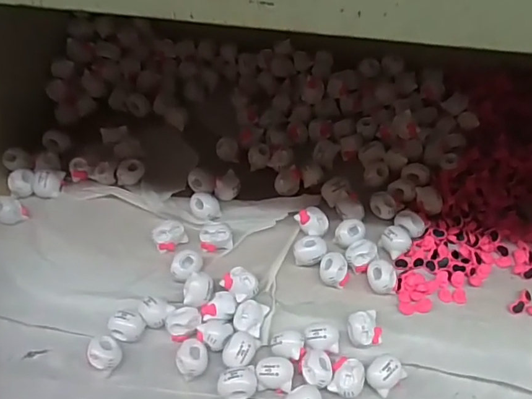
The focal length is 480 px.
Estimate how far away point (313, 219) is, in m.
0.384
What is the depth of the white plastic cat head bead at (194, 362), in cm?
33.3
